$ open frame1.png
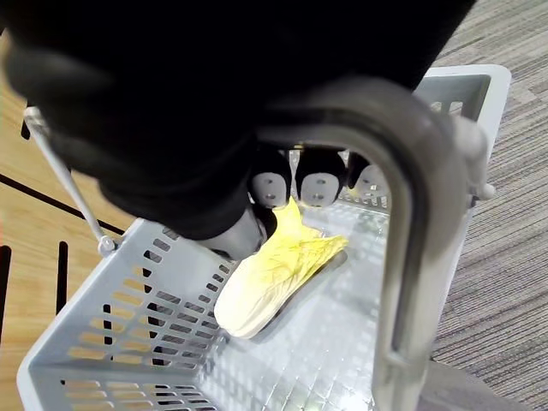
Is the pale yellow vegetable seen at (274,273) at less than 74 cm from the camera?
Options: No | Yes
Yes

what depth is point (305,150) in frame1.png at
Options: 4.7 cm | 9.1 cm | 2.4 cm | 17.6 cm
9.1 cm

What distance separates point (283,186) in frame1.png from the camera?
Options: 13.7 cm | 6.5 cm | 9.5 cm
9.5 cm

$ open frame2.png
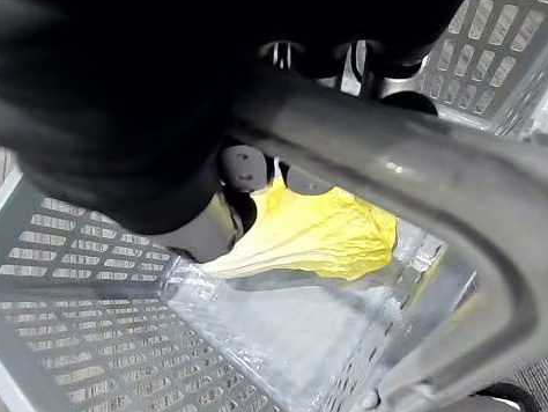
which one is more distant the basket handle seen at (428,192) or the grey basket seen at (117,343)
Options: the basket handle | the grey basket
the grey basket

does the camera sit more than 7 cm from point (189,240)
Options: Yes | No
Yes

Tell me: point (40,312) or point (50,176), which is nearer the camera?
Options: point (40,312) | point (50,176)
point (50,176)

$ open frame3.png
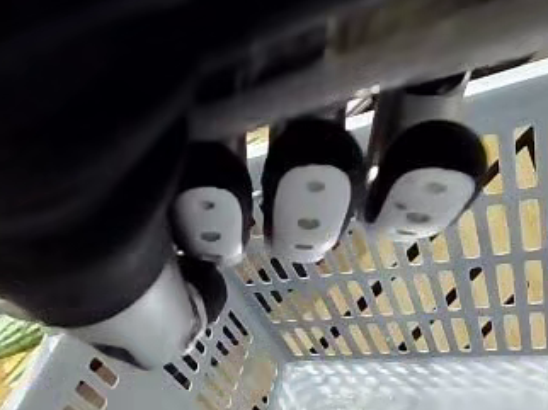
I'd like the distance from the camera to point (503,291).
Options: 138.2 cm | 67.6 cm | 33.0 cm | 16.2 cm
33.0 cm

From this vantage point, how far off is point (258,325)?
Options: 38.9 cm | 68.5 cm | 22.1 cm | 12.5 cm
38.9 cm

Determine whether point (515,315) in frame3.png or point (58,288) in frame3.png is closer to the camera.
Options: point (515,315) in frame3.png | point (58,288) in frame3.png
point (58,288) in frame3.png

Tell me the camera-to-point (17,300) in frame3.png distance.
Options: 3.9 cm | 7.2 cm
7.2 cm

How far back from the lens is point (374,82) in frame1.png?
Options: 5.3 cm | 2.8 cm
5.3 cm

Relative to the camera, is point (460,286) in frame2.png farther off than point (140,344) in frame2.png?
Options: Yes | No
No

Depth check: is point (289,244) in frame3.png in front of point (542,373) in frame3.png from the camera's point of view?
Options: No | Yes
Yes

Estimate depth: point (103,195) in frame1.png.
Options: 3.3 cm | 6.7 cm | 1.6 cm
6.7 cm

